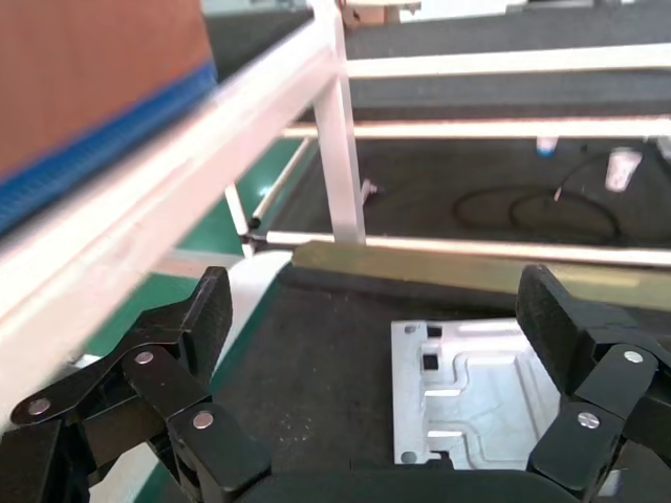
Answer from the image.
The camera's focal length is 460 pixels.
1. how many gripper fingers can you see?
There are two gripper fingers in view.
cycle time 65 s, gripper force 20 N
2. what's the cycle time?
The cycle time is 65 s.
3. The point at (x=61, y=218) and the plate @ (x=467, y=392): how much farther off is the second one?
by 13.4 cm
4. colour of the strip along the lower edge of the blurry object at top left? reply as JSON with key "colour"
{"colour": "blue"}
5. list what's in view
A stamped metal plate on a dark surface, gripper fingers, a white frame, a cup, a cable and a blurry panel-like object at top left.
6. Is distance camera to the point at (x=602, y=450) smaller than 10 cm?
Yes
